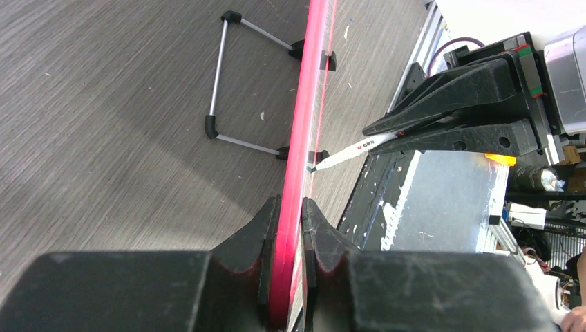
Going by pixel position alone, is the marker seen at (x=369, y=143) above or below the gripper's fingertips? above
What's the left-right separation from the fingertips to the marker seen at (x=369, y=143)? right by 68 millimetres
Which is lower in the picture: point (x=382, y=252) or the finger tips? point (x=382, y=252)
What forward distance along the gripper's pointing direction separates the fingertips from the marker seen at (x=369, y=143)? 97 millimetres
